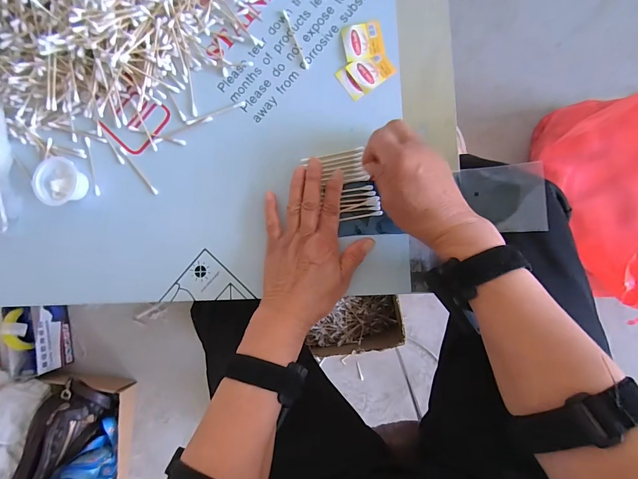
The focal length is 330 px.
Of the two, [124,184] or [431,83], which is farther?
[124,184]

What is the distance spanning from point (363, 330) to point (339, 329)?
54 mm

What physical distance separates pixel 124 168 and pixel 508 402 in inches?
17.71

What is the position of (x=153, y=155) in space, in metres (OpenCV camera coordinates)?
(-0.195, -0.099, 0.393)

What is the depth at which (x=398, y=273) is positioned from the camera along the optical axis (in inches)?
14.37

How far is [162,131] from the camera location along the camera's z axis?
1.292 feet

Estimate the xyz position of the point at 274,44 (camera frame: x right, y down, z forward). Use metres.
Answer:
(-0.051, -0.224, 0.384)

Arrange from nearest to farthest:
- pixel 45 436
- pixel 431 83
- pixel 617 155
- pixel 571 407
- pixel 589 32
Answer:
1. pixel 571 407
2. pixel 431 83
3. pixel 617 155
4. pixel 45 436
5. pixel 589 32

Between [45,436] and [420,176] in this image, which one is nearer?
[420,176]

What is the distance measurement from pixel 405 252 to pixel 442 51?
21.8 cm

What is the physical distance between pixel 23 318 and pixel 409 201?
95.1 cm

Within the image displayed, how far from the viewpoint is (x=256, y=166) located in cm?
38.8

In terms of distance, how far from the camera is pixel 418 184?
28.2 centimetres

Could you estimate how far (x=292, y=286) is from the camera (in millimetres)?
326

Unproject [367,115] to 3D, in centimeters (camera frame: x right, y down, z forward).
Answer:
(5.4, -13.8, 37.1)

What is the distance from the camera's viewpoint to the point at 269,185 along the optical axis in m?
0.388

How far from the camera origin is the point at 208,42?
390 millimetres

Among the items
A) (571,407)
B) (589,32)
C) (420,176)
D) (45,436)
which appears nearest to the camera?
(571,407)

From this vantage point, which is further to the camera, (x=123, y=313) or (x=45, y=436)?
(x=123, y=313)

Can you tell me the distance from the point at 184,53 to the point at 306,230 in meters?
0.254

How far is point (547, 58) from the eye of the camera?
776mm

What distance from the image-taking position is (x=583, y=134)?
59.9cm

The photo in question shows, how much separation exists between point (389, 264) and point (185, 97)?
12.05 inches
